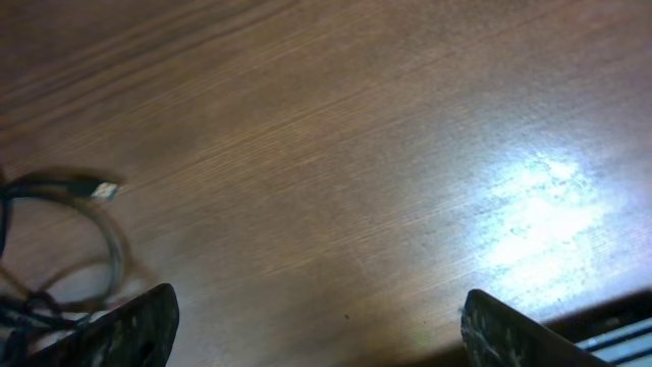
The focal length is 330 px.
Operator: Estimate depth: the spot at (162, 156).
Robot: Approx. 25.3 cm
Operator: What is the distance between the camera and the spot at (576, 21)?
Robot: Approx. 22.8 cm
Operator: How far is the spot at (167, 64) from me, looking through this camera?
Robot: Approx. 23.8 cm
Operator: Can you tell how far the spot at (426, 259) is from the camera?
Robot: Approx. 27.0 cm
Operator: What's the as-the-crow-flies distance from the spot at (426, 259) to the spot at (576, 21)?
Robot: Approx. 20.2 cm
